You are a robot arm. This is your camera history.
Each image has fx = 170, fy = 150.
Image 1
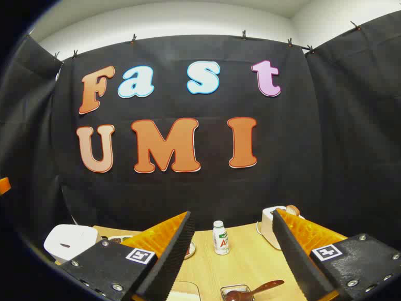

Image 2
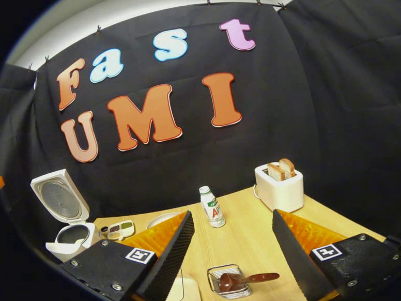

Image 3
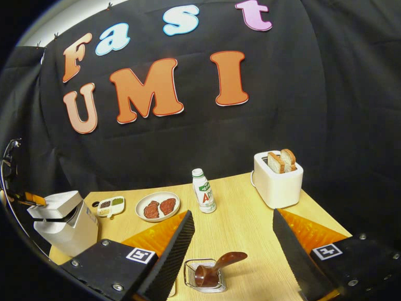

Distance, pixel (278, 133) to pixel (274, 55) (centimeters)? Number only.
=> 51.2
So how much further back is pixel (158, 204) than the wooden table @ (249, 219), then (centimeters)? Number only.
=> 21.6
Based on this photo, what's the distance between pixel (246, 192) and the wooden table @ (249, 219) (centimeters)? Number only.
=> 17.6
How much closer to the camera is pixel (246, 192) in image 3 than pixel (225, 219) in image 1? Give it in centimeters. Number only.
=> 30.2
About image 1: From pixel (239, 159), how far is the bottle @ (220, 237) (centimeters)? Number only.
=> 52.3
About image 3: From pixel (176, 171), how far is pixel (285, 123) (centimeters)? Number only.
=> 69.3
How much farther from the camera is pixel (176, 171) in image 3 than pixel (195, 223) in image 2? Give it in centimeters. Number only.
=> 29.0
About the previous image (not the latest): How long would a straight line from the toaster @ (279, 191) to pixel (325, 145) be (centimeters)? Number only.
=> 67.3
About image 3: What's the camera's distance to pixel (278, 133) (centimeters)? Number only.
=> 85.3
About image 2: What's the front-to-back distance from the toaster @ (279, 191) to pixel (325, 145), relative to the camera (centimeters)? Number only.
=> 35.7
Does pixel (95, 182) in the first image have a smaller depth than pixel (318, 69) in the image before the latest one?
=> nope
